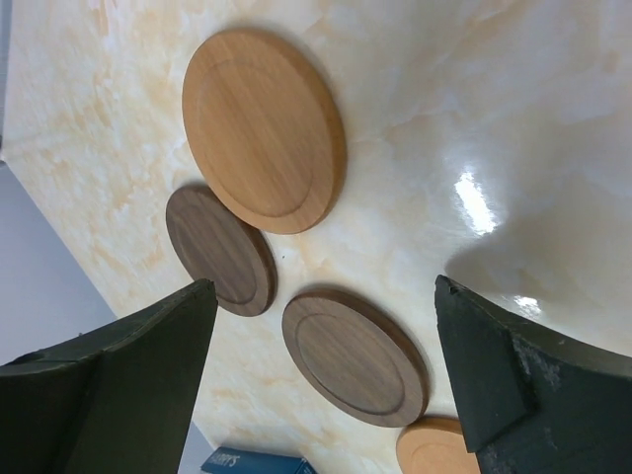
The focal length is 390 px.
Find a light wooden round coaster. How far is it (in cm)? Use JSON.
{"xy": [264, 123], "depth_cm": 15.9}
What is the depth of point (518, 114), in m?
0.11
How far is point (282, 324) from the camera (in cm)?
22.6
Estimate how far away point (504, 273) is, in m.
0.13
